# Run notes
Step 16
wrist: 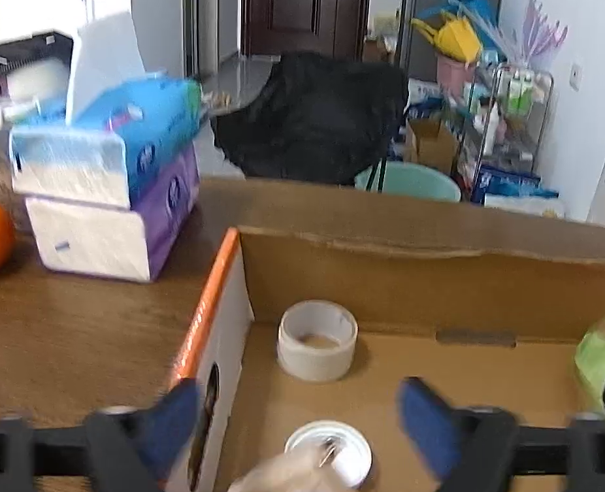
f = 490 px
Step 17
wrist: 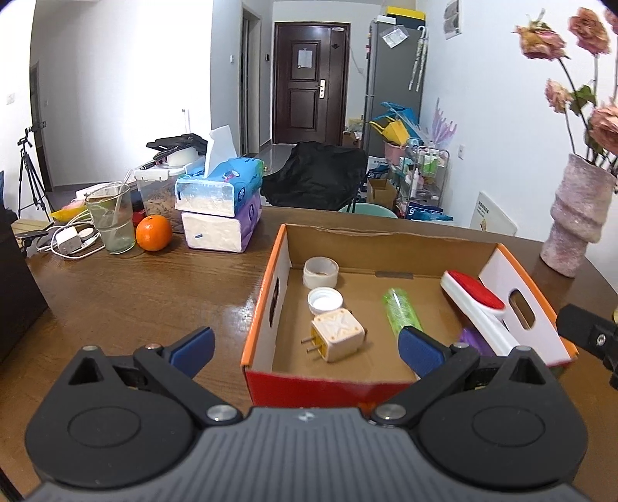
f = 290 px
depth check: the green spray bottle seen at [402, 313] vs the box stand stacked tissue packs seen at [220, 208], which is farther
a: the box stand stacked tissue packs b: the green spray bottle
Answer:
a
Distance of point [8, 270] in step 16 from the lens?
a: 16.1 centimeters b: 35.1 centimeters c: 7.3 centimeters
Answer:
b
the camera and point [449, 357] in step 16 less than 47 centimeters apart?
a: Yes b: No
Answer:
a
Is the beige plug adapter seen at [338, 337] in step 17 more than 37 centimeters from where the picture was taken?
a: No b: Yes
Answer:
a
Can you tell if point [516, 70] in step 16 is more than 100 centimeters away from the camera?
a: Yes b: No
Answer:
a
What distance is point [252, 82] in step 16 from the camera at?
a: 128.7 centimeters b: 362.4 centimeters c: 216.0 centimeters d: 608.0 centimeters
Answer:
b
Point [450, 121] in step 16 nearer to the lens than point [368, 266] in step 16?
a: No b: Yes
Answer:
a
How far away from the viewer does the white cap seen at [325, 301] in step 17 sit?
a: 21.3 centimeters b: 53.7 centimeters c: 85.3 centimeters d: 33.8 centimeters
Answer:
d
